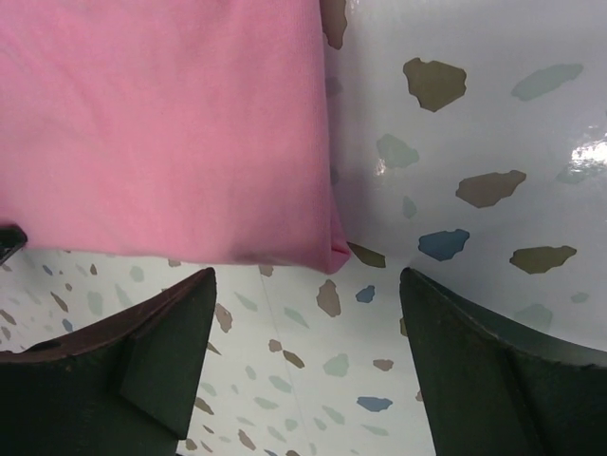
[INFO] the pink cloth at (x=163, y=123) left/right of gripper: Left.
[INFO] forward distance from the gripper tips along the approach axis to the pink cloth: 5 centimetres.
